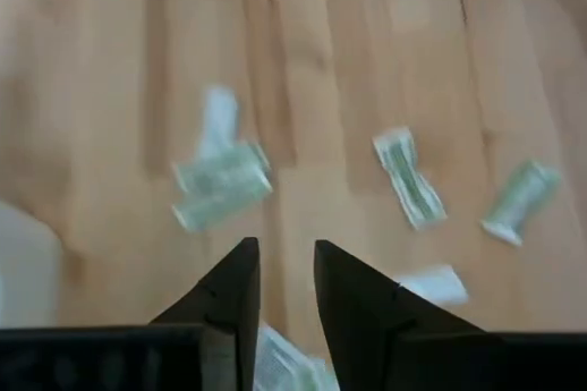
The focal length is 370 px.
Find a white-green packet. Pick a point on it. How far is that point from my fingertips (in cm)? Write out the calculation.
Where the fingertips would meet: pixel (289, 255), depth ≈ 11.0 cm
White-green packet: pixel (533, 181), depth ≈ 22.2 cm
Forward = object depth - fingertip depth = 22.2 - 11.0 = 11.2 cm
Right of the fingertips ≈ 16.0 cm
Down from the fingertips ≈ -2.5 cm
Total distance = √(forward² + right² + down²) = √(11.2² + 16.0² + (-2.5)²) = 19.7 cm
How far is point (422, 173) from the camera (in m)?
0.23
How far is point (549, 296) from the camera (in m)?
0.21
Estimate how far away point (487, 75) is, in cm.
24.1
